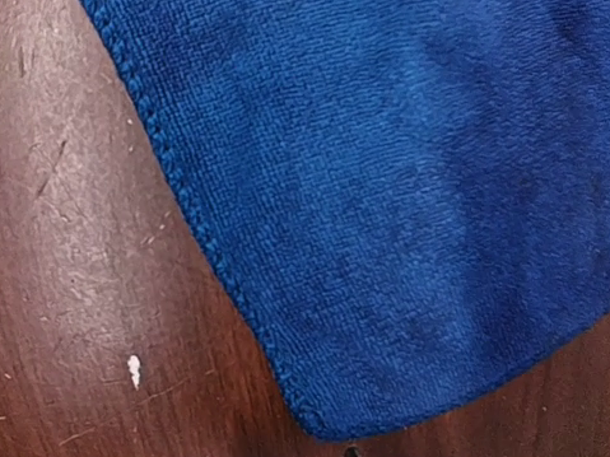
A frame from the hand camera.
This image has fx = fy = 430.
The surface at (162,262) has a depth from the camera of 3.8 in.
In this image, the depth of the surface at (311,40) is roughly 3.6 in.
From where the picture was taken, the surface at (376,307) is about 3.9 in away.
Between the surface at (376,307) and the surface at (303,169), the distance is 1.4 in.
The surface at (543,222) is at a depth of 4.0 in.
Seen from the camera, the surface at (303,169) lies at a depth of 3.8 in.
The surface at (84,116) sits 3.6 in from the camera.
